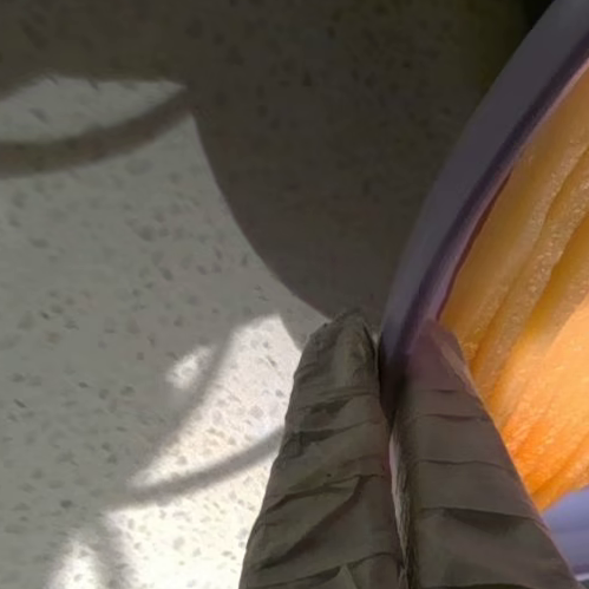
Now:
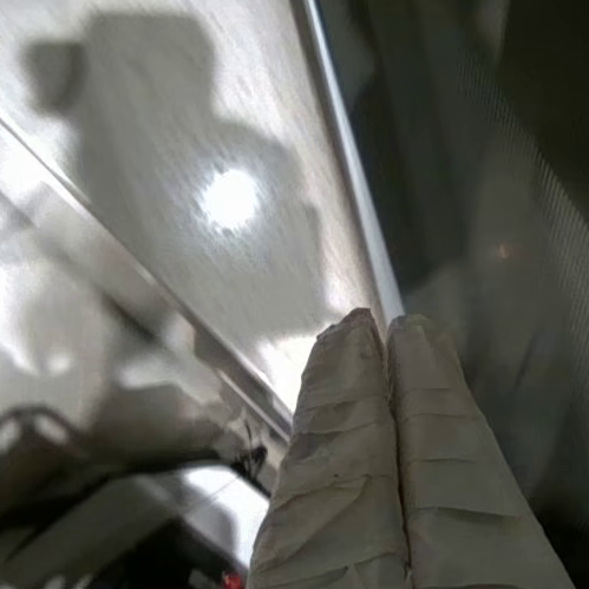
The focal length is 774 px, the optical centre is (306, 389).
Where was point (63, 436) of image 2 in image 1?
out of view
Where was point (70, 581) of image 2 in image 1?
out of view
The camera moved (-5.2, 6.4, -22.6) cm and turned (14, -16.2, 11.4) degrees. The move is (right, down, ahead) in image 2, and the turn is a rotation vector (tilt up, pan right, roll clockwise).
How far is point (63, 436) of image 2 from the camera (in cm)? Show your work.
In image 1: out of view, so can't triangulate
Estimated depth ≈ 121.3 cm
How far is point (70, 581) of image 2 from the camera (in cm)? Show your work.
In image 1: out of view, so can't triangulate
Estimated depth ≈ 104.4 cm
